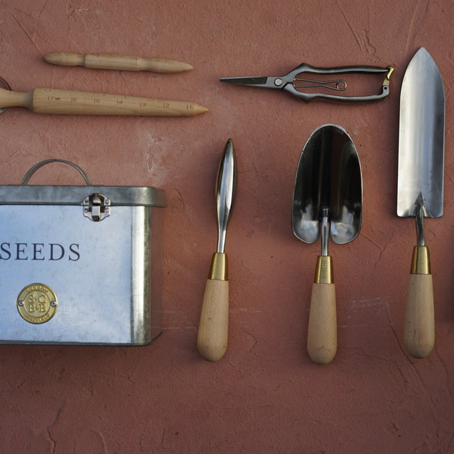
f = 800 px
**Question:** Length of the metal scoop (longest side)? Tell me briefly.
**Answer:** Approximately 25.9 centimetres.

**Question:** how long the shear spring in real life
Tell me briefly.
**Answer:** Best guess, 5.8 centimetres.

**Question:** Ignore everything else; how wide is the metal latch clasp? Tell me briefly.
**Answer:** roughly 2.8 centimetres

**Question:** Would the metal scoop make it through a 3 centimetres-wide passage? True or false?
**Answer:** False

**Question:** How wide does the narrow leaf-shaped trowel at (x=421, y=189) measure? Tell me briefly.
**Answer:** Around 5.0 centimetres, I'd say.

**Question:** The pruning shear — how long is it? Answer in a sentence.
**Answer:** I'd guess 18.6 centimetres.

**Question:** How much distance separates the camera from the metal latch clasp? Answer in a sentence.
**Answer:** It's roughly 81.7 centimetres from the lens.

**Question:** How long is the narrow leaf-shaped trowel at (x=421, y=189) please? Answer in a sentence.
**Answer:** I'd say 34.0 centimetres.

